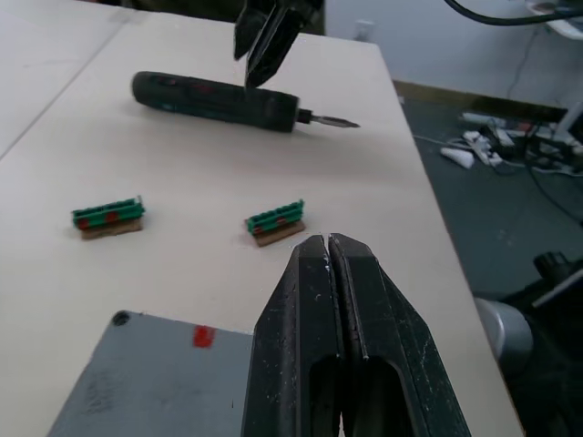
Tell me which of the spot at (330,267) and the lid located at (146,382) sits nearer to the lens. spot at (330,267)
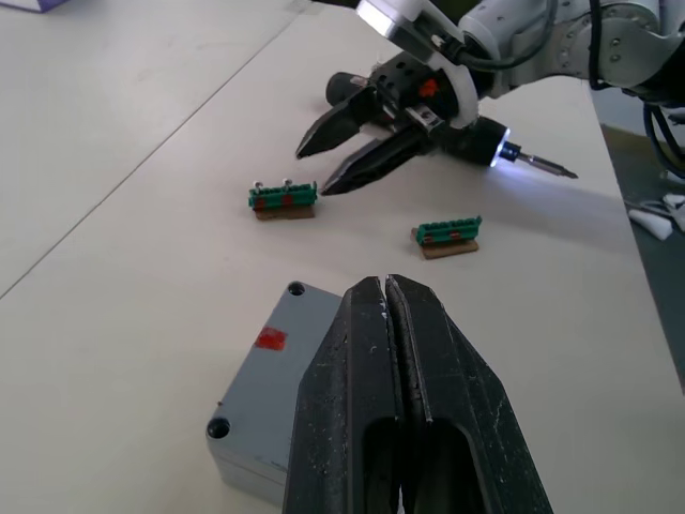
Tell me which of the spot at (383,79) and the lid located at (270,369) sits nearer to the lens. lid located at (270,369)
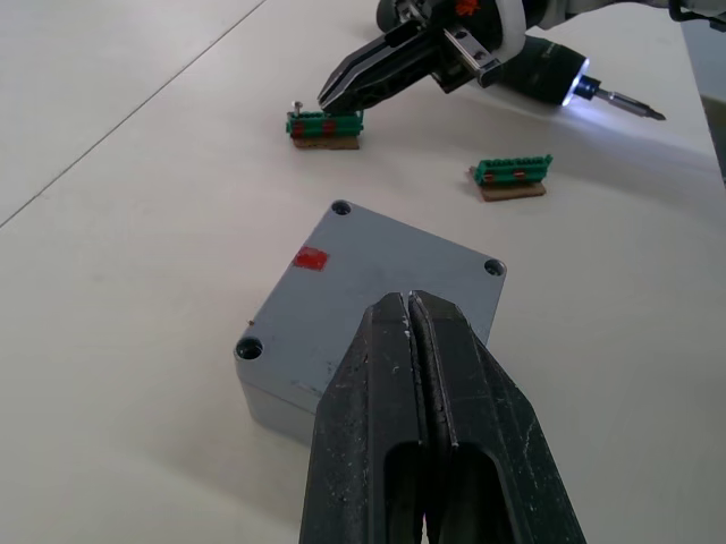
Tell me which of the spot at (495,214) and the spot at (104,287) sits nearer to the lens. spot at (104,287)
